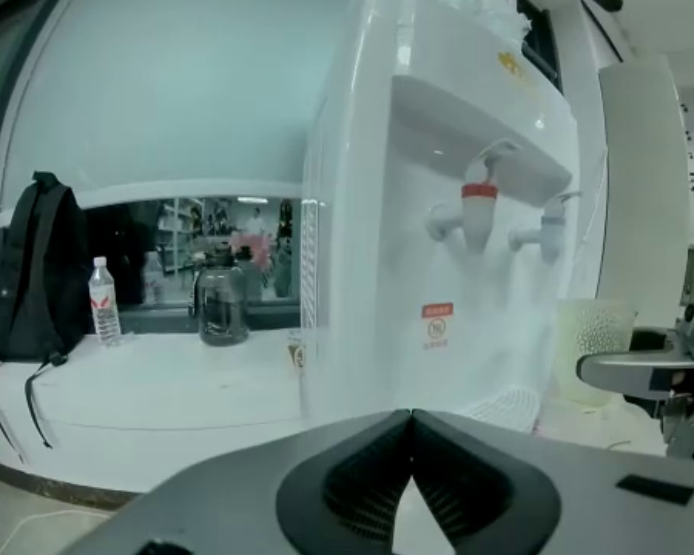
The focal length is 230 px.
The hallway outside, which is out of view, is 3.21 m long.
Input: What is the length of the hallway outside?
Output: 3.21 m
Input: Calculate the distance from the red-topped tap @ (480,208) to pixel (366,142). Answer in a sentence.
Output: My estimate is 8.4 cm.
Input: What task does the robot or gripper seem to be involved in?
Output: It seems to be working at a water dispenser, perhaps to fill a cup.
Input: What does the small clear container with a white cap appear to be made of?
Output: It appears to be made of clear plastic.
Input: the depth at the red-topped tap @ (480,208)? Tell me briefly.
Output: Looks like 13.4 cm.
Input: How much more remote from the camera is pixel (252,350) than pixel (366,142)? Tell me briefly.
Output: About 41.2 cm.
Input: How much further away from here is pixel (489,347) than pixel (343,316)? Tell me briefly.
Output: 7.4 cm behind.
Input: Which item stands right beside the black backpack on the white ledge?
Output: A clear water bottle stands next to the backpack.
